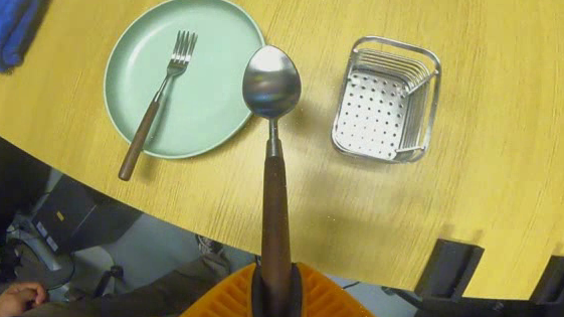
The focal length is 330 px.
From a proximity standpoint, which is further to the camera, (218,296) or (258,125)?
(258,125)

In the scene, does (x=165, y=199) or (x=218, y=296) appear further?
(x=165, y=199)

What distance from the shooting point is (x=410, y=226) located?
12.36 inches

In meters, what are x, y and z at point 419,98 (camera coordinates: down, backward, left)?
(-0.068, -0.310, -0.141)

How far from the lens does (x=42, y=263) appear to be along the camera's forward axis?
125.6cm

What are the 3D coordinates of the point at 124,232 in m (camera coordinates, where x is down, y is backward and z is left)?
(0.365, -1.232, 0.651)

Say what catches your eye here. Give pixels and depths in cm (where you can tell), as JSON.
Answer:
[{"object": "crumpled blue cloth", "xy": [9, 22], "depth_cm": 34.8}, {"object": "wire cutlery holder", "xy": [388, 100]}, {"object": "spoon", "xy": [272, 95]}, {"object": "pale green plate", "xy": [212, 54], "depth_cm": 35.3}, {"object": "light wood-grain table", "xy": [504, 165], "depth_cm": 29.8}, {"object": "fork", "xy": [158, 103], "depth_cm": 34.4}]

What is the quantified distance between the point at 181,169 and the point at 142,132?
0.213 ft

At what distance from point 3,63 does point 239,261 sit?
99.2 centimetres

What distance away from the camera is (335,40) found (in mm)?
337

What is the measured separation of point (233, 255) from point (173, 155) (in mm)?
879

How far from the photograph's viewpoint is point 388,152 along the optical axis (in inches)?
12.53

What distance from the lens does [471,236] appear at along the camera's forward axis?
0.301m

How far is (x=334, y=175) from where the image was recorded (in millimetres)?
331

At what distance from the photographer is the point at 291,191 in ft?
1.106

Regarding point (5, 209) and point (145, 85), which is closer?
point (145, 85)

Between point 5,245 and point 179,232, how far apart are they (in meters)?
1.137

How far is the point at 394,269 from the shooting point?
12.43 inches
